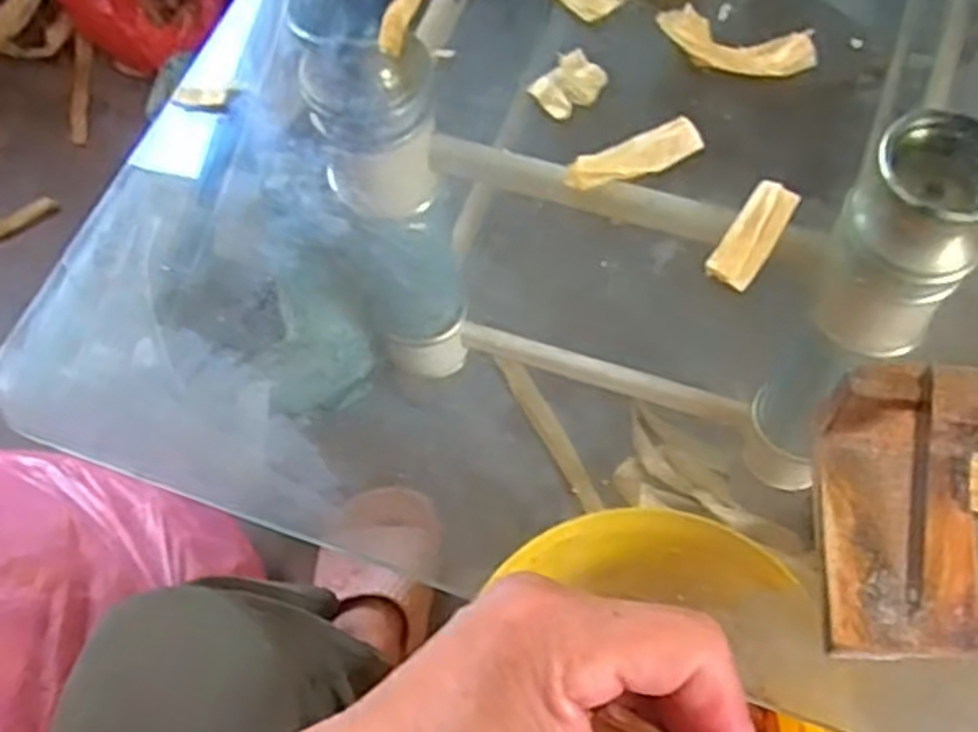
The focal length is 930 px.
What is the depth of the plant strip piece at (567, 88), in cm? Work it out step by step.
Endpoints: (544, 112), (596, 63)
True span ≈ 3.8 cm
Span in pixels = √((596 - 544)² + (112 - 63)²) = 71 px
Distance = focal length · true span / span in pixels = 930 · 3.8 / 71 = 49.8 cm
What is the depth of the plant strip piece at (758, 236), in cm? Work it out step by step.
Endpoints: (786, 187), (721, 283)
True span ≈ 5.6 cm
Span in pixels = √((786 - 721)² + (283 - 187)²) = 116 px
Distance = focal length · true span / span in pixels = 930 · 5.6 / 116 = 44.9 cm
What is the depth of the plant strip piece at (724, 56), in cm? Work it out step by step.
Endpoints: (656, 23), (816, 58)
True span ≈ 8.7 cm
Span in pixels = √((816 - 656)² + (58 - 23)²) = 164 px
Distance = focal length · true span / span in pixels = 930 · 8.7 / 164 = 49.3 cm
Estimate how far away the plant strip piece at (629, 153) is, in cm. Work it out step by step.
Endpoints: (568, 184), (699, 132)
True span ≈ 7.1 cm
Span in pixels = √((699 - 568)² + (184 - 132)²) = 141 px
Distance = focal length · true span / span in pixels = 930 · 7.1 / 141 = 46.8 cm
